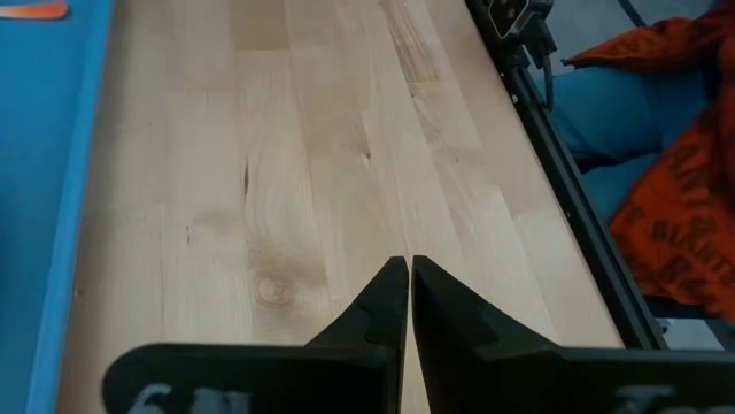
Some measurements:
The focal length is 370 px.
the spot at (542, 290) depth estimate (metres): 0.27
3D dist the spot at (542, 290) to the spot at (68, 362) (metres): 0.29
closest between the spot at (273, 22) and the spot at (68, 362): spot at (68, 362)
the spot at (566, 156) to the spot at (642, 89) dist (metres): 0.39
